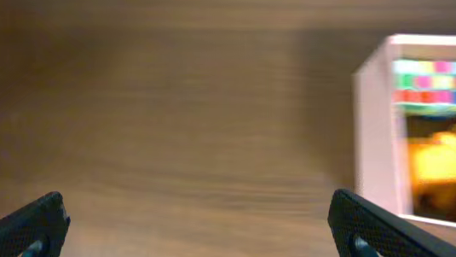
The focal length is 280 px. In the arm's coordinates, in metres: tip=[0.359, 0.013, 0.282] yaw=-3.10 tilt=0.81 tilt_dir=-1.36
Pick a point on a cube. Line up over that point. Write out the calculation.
Cube: at (435, 81)
Going straight down, the gripper lands at: (237, 206)
Gap right in the picture ≈ 0.234 m
Gap up in the picture ≈ 0.137 m
Picture right, in the arm's axes = (cos(yaw), sin(yaw)) = (cos(-3.10), sin(-3.10)) = (-0.999, -0.042)
Picture up, in the arm's axes = (-sin(yaw), cos(yaw)) = (0.042, -0.999)
Move = gap right · picture right + gap up · picture up = 0.234 · (-0.999, -0.042) + 0.137 · (0.042, -0.999) = (-0.228, -0.147) m
Goal = tip + move = (0.359, 0.013) + (-0.228, -0.147) = (0.131, -0.134) m
Length of the move = √((-0.228)² + (-0.147)²) = 0.271 m
Already lined up (within 0.02 m)? 0.271 ≥ 0.02, so no
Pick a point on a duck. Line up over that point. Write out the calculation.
Duck: at (443, 145)
Going straight down, the gripper lands at: (237, 206)
Gap right in the picture ≈ 0.221 m
Gap up in the picture ≈ 0.063 m
Picture right, in the arm's axes = (cos(yaw), sin(yaw)) = (cos(-3.10), sin(-3.10)) = (-0.999, -0.042)
Picture up, in the arm's axes = (-sin(yaw), cos(yaw)) = (0.042, -0.999)
Move = gap right · picture right + gap up · picture up = 0.221 · (-0.999, -0.042) + 0.063 · (0.042, -0.999) = (-0.218, -0.072) m
Goal = tip + move = (0.359, 0.013) + (-0.218, -0.072) = (0.141, -0.059) m
Length of the move = √((-0.218)² + (-0.072)²) = 0.230 m
Already lined up (within 0.02 m)? 0.230 ≥ 0.02, so no
